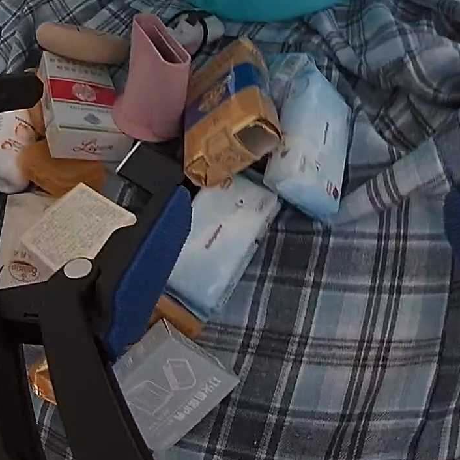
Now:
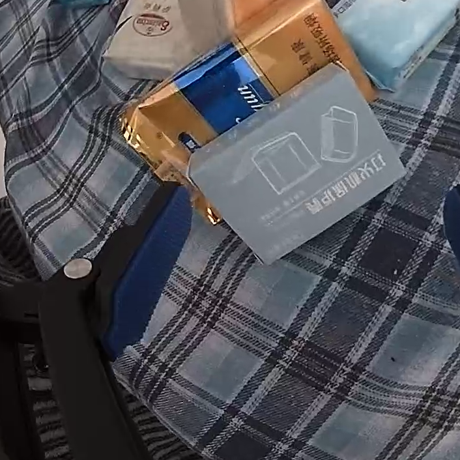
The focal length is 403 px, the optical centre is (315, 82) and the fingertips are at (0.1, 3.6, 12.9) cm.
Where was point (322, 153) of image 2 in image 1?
[171, 386]
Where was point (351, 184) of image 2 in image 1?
[200, 398]
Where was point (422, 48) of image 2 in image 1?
[232, 280]
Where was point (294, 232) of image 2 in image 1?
[173, 432]
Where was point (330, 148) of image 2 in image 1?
[175, 383]
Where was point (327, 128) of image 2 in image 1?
[169, 373]
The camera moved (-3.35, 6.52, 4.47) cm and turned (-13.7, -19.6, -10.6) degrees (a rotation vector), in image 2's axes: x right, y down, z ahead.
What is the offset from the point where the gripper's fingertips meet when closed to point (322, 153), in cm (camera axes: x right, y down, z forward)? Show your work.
Same point in image 1: (171, 386)
Lens distortion: too large to triangulate
Depth by eye ~ 13.0 cm
Right of the camera = (x - centre x) * depth / focal length = (322 - 315) * 13.0 / 403 = 0.2 cm
Down from the camera = (y - centre y) * depth / focal length = (153 - 82) * 13.0 / 403 = 2.3 cm
Offset = (right, down, depth) - fingertips = (0.2, 2.3, 13.0) - (0.1, 3.6, 12.9) = (0.1, -1.3, 0.1) cm
Between the fingers? maybe
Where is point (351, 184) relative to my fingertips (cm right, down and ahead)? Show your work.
Same point in image 1: (200, 398)
Lens distortion: too large to triangulate
Depth by eye ~ 13.5 cm
Right of the camera = (x - centre x) * depth / focal length = (351 - 315) * 13.5 / 403 = 1.2 cm
Down from the camera = (y - centre y) * depth / focal length = (184 - 82) * 13.5 / 403 = 3.4 cm
Offset = (right, down, depth) - fingertips = (1.2, 3.4, 13.5) - (0.1, 3.6, 12.9) = (1.1, -0.2, 0.6) cm
Between the fingers? maybe
